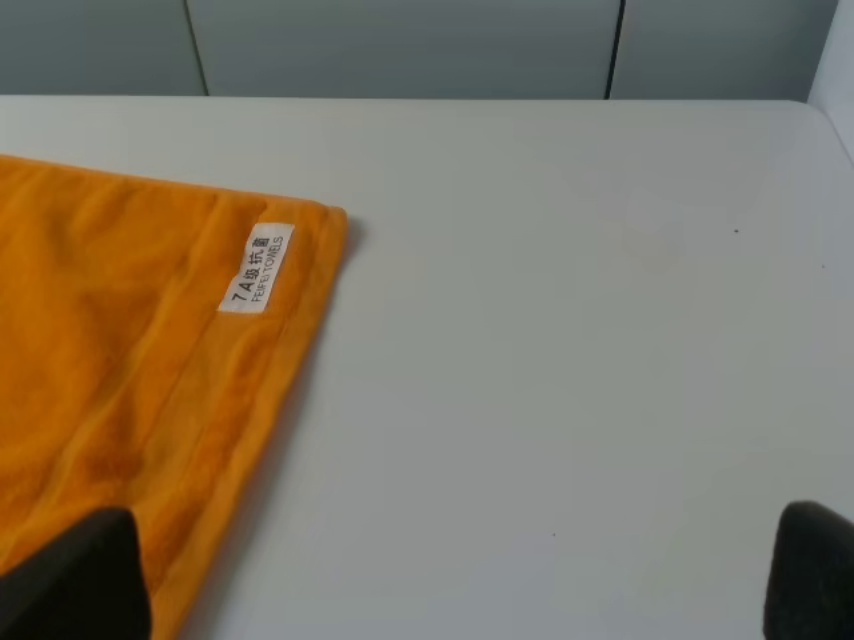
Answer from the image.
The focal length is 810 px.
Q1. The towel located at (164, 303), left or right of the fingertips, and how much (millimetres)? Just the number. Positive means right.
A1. -149

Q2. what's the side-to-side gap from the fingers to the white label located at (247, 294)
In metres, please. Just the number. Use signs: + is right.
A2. -0.101

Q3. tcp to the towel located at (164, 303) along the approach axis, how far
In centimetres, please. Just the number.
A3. 35.7

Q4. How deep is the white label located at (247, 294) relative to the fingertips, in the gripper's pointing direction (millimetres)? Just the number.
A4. 359

